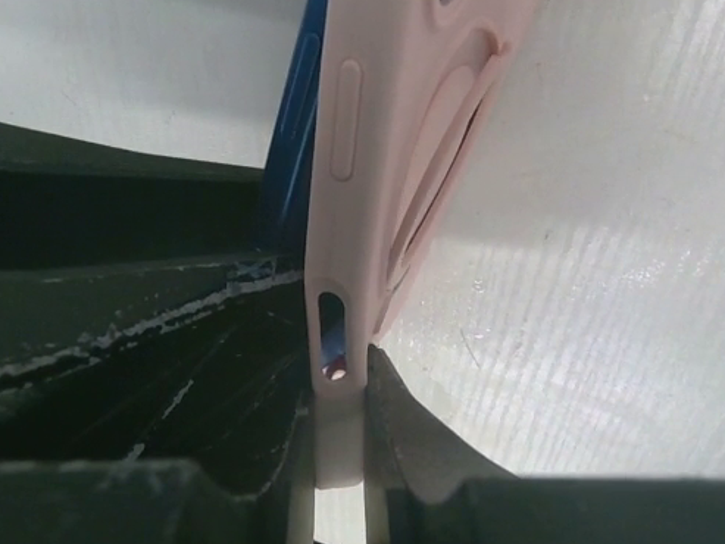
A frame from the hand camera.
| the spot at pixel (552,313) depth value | 0.186 meters |
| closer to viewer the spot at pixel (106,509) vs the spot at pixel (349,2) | the spot at pixel (106,509) |
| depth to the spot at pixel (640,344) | 0.182 meters |
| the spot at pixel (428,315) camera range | 0.200 meters |
